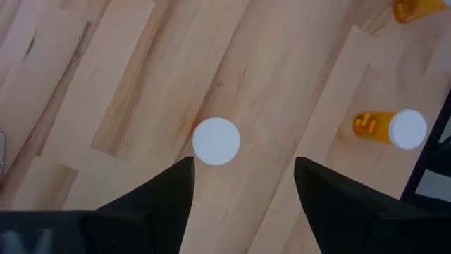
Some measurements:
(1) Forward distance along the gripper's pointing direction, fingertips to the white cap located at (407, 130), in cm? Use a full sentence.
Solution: The along-axis distance from the fingertips to the white cap located at (407, 130) works out to 14.6 centimetres.
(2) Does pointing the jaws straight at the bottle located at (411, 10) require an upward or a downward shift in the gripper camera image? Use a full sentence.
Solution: In the gripper's camera frame, the direction toward the bottle located at (411, 10) is up.
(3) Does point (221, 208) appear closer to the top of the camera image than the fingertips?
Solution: No.
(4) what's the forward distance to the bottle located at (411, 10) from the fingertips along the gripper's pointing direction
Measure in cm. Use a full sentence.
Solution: The forward offset of the bottle located at (411, 10) from the gripper's fingertips along the gripper's pointing direction is 23.6 centimetres.
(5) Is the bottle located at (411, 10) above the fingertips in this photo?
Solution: Yes.
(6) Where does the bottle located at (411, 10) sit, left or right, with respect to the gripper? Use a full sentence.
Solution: Horizontally, the bottle located at (411, 10) is offset from the gripper to the right.
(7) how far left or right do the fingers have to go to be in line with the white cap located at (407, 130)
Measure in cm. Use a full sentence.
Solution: To line the gripper up with the white cap located at (407, 130), it needs to move 19.5 centimetres right.
